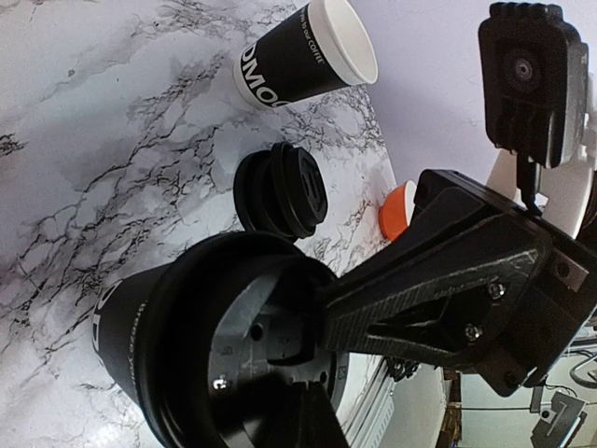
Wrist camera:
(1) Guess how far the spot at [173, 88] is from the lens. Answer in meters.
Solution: 0.207 m
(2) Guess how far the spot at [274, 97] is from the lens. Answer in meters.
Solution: 0.261 m
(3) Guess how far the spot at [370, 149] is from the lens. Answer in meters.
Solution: 0.509 m
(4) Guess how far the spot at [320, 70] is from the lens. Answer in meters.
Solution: 0.221 m
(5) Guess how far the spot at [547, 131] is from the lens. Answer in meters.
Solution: 0.076 m
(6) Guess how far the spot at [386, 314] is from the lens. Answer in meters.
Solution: 0.089 m
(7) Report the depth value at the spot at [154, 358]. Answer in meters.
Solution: 0.072 m
